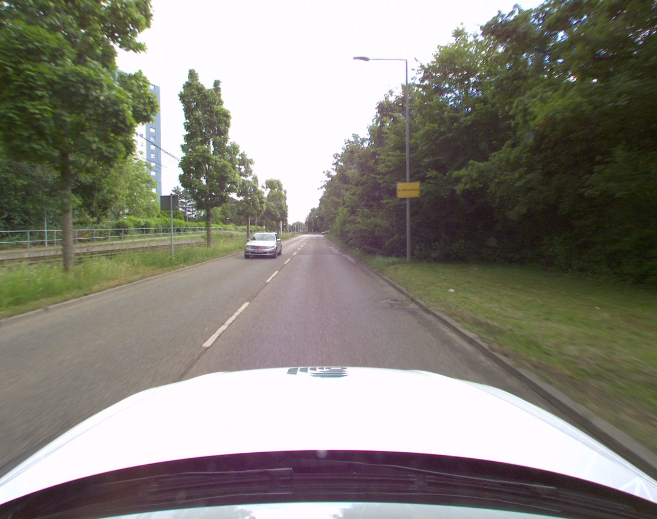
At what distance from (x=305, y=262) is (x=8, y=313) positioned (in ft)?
40.2

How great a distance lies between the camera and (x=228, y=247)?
76.7 feet

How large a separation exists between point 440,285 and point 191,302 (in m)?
5.80

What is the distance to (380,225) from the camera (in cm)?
1626

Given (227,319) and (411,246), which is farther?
(411,246)

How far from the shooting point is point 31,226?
24.4 m

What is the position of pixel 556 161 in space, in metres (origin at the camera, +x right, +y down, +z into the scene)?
(6.18, -2.67, 10.10)

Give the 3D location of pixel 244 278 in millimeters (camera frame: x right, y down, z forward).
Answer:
(-2704, 574, 11615)

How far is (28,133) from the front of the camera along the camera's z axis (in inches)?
304

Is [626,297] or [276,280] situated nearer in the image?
[626,297]

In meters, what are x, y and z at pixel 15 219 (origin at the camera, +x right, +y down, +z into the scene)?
(-20.54, -2.55, 22.84)

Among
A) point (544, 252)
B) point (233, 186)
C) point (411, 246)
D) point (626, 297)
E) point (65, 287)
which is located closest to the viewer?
point (626, 297)

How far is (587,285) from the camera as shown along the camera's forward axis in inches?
350

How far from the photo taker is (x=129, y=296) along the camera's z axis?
335 inches

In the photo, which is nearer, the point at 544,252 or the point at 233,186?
the point at 544,252

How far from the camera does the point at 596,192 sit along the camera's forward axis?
25.3ft

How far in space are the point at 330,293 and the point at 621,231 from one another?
7767mm

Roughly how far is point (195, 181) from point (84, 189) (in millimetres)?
15503

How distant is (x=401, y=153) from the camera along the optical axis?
17.2 m

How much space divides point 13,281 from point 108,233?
3047 cm

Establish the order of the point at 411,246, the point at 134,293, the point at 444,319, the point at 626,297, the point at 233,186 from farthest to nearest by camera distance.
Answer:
the point at 233,186 > the point at 411,246 > the point at 134,293 > the point at 626,297 > the point at 444,319

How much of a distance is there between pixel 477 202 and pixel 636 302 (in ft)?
22.8

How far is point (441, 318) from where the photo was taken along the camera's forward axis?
6.20m
